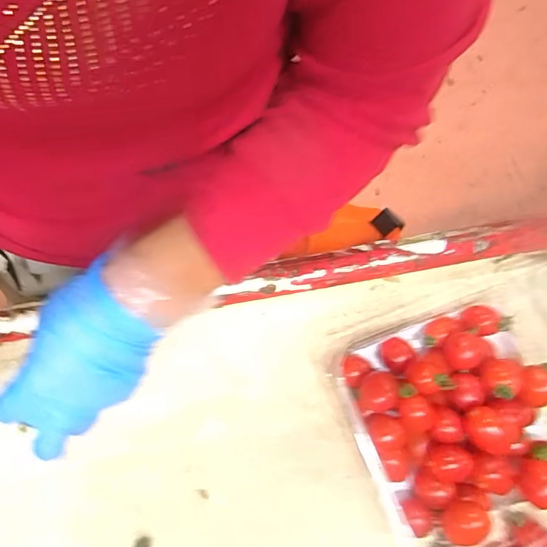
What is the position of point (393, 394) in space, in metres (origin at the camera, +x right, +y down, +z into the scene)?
(0.087, 0.090, 0.347)

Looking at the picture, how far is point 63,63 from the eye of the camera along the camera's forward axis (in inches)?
5.93

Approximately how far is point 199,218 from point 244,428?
0.653ft

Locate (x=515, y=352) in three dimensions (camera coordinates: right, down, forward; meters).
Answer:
(0.192, 0.062, 0.386)

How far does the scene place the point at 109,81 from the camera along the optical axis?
0.519 feet

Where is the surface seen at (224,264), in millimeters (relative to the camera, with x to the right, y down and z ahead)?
(-30, -6, 260)

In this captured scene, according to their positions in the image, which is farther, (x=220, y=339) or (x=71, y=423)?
(x=220, y=339)

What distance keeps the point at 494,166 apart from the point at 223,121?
68.71 inches

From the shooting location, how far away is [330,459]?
0.37 metres

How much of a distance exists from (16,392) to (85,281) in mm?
86

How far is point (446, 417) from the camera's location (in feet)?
1.16

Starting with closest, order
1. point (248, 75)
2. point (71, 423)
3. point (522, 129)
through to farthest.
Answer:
point (248, 75), point (71, 423), point (522, 129)

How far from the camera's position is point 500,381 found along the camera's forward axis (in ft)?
1.17

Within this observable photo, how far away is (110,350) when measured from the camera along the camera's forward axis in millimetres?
263

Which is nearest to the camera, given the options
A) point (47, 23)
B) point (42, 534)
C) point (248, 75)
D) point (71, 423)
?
point (47, 23)

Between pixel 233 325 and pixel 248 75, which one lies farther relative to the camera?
pixel 233 325

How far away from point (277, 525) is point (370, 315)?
188mm

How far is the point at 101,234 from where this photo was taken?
312 millimetres

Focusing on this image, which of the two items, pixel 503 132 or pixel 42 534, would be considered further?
pixel 503 132

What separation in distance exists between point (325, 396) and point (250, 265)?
6.68 inches

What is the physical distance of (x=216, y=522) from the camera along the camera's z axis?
0.35 metres

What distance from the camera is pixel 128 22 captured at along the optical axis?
14.1 cm

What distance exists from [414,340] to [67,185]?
0.30 meters
